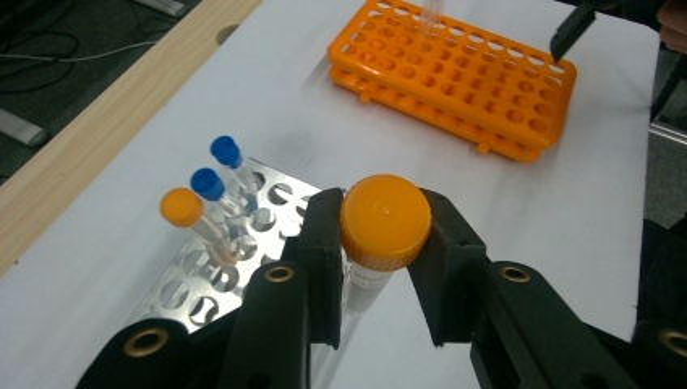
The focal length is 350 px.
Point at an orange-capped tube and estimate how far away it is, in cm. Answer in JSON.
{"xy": [182, 209], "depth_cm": 19.3}
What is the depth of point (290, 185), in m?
0.262
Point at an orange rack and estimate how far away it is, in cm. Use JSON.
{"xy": [478, 85], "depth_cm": 35.8}
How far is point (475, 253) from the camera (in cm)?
7.5
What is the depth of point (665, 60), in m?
1.370
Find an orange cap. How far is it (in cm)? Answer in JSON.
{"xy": [384, 218], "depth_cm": 9.0}
